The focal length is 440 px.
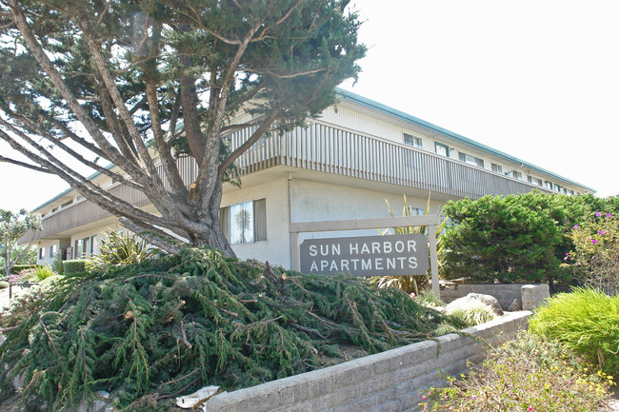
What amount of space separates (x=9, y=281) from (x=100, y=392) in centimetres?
1456

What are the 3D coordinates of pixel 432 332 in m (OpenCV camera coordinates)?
(1.39, 1.43, 4.95)

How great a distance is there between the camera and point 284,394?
9.84 feet

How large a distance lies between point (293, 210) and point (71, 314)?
25.7 ft

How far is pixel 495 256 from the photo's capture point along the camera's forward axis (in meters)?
8.95

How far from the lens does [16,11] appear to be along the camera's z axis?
6184mm

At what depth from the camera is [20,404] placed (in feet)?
10.4

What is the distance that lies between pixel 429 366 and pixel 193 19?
536cm

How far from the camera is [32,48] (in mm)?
6316

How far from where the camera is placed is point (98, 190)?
740 cm

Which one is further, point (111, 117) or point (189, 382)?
point (111, 117)

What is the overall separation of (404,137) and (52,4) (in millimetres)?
13744

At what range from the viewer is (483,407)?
3.29 metres

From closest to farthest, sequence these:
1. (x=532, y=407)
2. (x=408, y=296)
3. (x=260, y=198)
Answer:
(x=532, y=407) < (x=408, y=296) < (x=260, y=198)

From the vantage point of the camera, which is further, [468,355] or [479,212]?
[479,212]

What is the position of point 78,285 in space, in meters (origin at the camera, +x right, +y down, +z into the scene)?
(-2.29, 0.79, 4.35)

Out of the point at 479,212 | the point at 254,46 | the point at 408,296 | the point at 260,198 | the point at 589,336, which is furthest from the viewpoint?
the point at 260,198

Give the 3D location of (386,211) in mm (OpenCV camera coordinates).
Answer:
(2519, 188, 14391)

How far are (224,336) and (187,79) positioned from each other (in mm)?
5759

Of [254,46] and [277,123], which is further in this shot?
[277,123]

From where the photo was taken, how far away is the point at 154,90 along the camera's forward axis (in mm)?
7516

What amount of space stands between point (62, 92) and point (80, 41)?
1869mm

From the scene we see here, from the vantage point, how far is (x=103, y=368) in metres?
3.42
